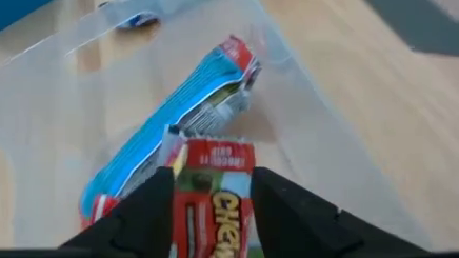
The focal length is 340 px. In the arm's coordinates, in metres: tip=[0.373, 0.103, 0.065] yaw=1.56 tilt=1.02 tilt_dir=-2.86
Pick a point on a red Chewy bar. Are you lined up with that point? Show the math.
Red Chewy bar: pixel (207, 225)
Spot straight below the gripper: (216, 183)
Gap right in the image ≈ -0.004 m
Gap up in the image ≈ -0.013 m
Image right, in the arm's axes = (cos(yaw), sin(yaw)) = (cos(1.56), sin(1.56)) = (0.011, 1.000)
Image up, in the arm's axes = (-sin(yaw), cos(yaw)) = (-1.000, 0.011)
Move = gap right × image right + gap up × image up = -0.004 × (0.011, 1.000) + (-0.013) × (-1.000, 0.011) = (0.013, -0.004) m
Target = tip + move = (0.373, 0.103) + (0.013, -0.004) = (0.386, 0.099) m
Distance to move = √(0.013² + (-0.004)²) = 0.014 m
Lined up (within 0.02 m)? 0.014 < 0.02, so yes
